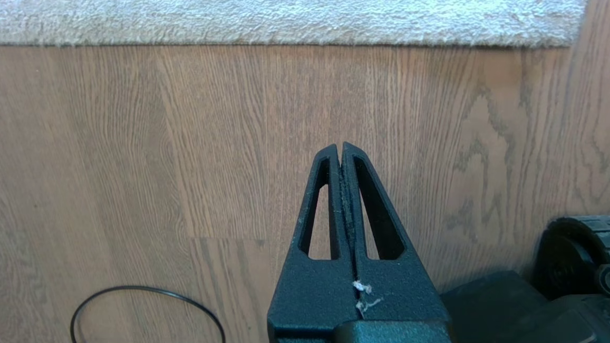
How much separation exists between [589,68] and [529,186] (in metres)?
0.16

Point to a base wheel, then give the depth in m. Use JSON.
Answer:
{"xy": [594, 252], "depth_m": 0.400}

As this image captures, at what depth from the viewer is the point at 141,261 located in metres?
0.55

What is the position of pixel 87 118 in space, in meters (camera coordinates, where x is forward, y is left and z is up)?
(0.456, 0.289, 0.070)

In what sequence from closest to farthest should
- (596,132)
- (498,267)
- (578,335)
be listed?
(578,335) → (596,132) → (498,267)

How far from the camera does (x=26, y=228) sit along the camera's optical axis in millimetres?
538

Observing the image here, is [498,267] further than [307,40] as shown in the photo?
Yes

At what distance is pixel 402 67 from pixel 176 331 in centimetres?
57.5

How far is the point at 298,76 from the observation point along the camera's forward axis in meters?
0.42

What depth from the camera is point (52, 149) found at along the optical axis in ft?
1.57

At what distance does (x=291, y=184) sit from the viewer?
47.8cm

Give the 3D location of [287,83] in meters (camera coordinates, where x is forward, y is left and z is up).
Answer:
(0.422, 0.021, 0.109)

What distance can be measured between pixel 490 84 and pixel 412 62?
0.10 meters

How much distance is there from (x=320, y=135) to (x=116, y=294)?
44.9cm

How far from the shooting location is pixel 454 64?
40.4cm

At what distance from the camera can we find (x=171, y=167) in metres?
0.48

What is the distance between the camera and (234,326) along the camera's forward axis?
0.60m

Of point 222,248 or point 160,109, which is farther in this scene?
point 222,248
